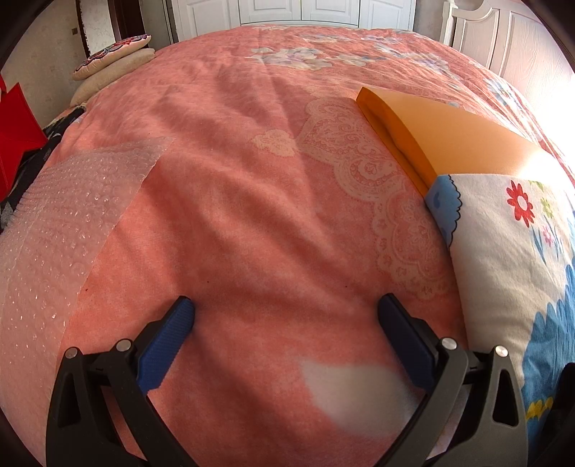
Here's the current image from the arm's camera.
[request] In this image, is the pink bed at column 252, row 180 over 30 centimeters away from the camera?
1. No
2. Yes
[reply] 1
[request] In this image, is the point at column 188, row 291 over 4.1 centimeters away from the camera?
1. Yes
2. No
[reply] 1
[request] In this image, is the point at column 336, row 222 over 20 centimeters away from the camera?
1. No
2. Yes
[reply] 1
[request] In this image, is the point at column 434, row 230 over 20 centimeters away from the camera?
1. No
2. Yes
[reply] 1
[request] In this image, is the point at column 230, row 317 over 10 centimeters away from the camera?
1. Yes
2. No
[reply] 2
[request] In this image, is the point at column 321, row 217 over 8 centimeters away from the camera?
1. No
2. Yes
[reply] 2
